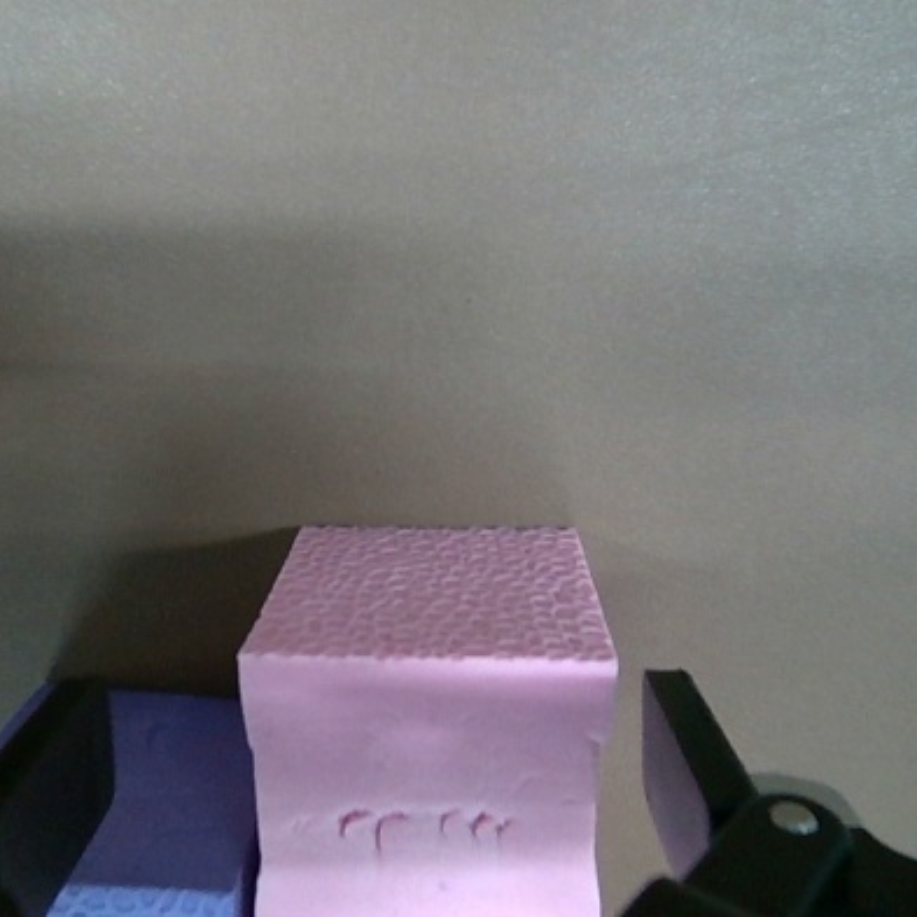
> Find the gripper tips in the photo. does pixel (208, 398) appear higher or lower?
higher
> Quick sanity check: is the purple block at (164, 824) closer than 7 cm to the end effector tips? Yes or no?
yes
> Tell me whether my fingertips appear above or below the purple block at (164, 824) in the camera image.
above
